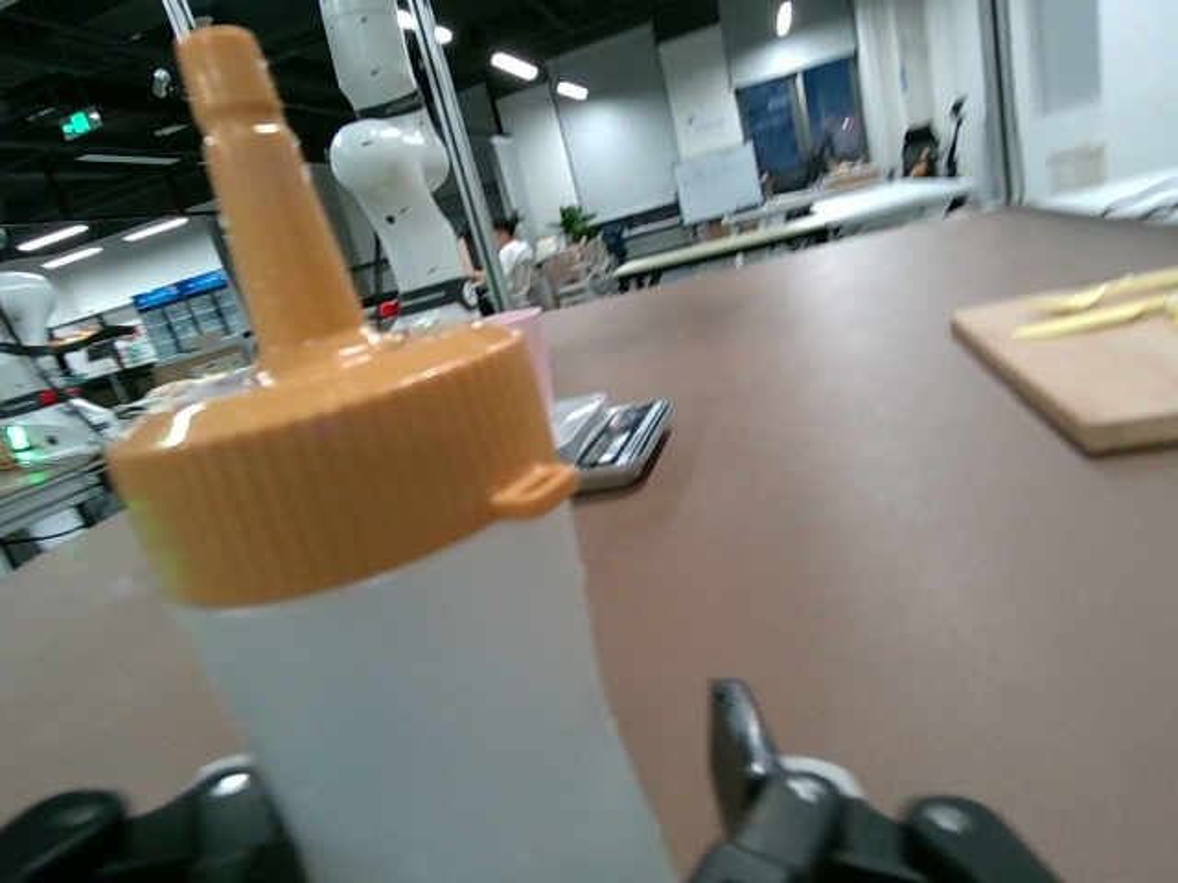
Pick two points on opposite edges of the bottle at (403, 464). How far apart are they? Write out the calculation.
Physical size: about 4.8 cm
Edge pixels: (145, 545), (549, 420)
Size in pixels = sqrt((549 - 145)^2 + (545 - 420)^2) = 423 px
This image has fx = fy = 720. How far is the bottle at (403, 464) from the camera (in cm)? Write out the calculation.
Distance from the camera = focal length * physical size / size in pixels = 720 * 4.8 / 423 = 8.2 cm
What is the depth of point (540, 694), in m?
0.090
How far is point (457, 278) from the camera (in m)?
1.218
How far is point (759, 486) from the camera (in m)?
0.422
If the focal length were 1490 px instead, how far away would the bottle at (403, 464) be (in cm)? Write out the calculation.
Distance from the camera = focal length * physical size / size in pixels = 1490 * 4.8 / 423 = 16.9 cm
